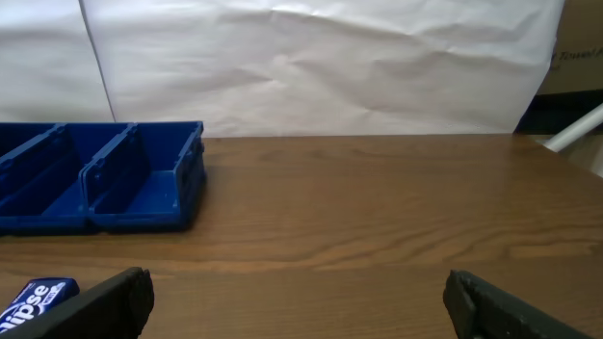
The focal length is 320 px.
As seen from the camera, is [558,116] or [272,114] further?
[558,116]

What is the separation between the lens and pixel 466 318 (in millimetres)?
86

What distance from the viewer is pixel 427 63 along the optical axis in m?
0.548

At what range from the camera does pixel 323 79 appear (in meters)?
0.542

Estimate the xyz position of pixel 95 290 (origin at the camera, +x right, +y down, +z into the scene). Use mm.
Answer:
(-50, 29, 76)

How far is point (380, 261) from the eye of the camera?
333mm

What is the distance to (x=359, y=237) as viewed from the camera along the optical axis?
0.367 metres

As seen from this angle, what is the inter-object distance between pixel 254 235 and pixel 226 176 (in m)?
0.146

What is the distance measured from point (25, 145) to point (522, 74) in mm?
769

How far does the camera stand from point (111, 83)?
51.8cm

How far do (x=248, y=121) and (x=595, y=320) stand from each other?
1.675ft

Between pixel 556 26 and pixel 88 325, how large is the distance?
2.399 feet

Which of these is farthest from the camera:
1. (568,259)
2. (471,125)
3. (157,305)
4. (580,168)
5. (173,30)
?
(471,125)

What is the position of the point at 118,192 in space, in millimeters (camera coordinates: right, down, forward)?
(-220, 28, 379)

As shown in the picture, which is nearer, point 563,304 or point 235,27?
point 563,304

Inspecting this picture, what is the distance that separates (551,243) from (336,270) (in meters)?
0.259

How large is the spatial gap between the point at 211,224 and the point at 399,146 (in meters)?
0.371

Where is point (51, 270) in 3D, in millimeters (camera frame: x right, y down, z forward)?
(-255, 103, 318)

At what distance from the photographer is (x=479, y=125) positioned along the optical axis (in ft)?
2.039

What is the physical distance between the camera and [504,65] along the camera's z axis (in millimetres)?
563

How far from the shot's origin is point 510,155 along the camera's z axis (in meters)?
0.567

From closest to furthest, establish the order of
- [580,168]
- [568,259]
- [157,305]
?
[157,305] < [568,259] < [580,168]

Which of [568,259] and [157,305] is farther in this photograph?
[568,259]
